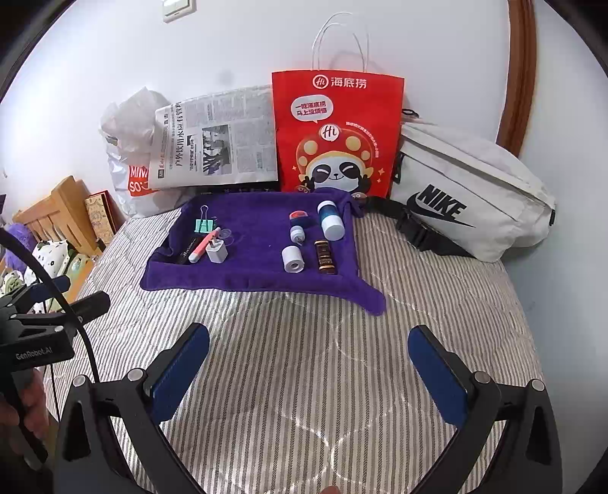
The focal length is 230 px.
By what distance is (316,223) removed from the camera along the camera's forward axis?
0.433m

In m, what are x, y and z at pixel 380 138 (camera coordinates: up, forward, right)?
(0.216, 0.373, 0.130)

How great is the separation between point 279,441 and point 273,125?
48.1 centimetres

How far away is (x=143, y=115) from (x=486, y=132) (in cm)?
78.7

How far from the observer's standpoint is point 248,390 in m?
0.235

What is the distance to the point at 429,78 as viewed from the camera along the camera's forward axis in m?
0.338

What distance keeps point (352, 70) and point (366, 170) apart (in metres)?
0.222

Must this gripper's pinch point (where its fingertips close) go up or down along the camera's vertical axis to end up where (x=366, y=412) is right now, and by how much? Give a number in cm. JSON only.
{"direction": "down", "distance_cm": 13.5}

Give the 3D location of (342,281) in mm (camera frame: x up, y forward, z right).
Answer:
(-31, 302, 44)

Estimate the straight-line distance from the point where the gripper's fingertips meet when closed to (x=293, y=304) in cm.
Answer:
19.2

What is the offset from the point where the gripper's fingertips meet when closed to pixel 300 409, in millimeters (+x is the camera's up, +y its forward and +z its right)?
(-132, 90, -10)

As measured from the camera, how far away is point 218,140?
39.9cm

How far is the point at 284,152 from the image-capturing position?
0.417 m

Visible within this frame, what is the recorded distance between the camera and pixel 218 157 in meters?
0.418

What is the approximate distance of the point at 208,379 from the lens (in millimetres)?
241

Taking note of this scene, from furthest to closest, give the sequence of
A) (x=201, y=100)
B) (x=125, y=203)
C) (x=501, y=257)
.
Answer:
(x=125, y=203) → (x=501, y=257) → (x=201, y=100)

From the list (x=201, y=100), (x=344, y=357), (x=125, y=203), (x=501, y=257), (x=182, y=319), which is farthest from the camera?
(x=125, y=203)

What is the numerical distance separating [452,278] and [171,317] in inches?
17.83

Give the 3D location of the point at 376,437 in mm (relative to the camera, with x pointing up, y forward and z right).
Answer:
(-195, 191, 73)

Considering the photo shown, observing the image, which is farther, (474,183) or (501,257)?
(501,257)

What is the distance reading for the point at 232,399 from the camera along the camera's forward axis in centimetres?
22.6

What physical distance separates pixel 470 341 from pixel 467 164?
274 millimetres

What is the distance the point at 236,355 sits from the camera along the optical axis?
10.52 inches

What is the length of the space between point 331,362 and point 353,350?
3.2 centimetres

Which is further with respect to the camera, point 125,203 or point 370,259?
point 125,203

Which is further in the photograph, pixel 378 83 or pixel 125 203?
pixel 125 203

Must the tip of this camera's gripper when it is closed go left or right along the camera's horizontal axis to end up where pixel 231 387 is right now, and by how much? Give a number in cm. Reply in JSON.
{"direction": "left", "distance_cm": 9.3}
